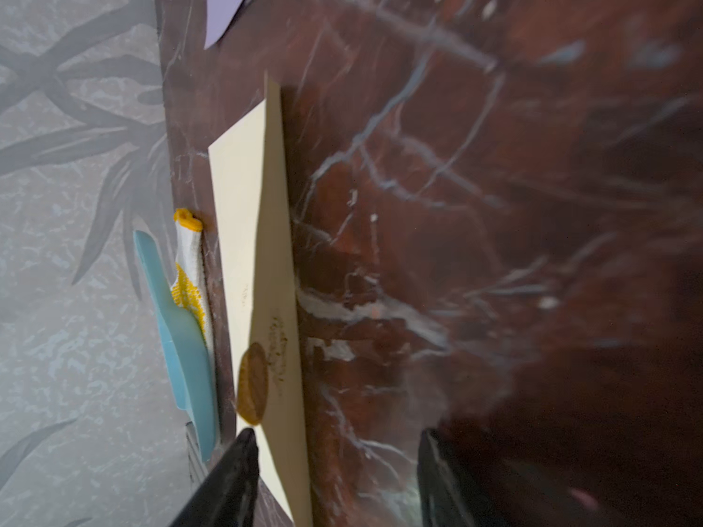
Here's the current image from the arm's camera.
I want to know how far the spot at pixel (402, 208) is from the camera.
About 9.8 cm
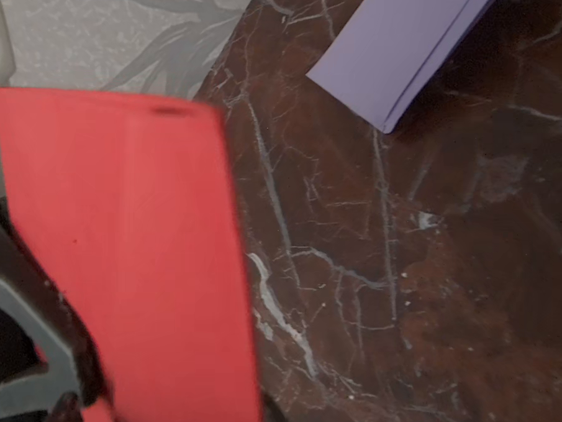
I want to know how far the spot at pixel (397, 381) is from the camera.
About 26.7 cm
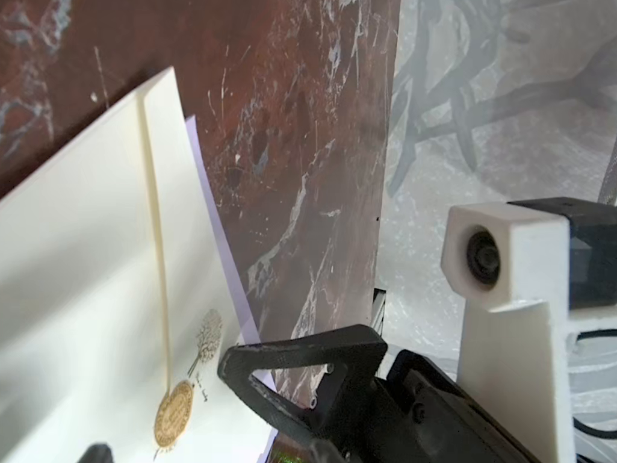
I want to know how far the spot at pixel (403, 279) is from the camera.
About 66.8 cm
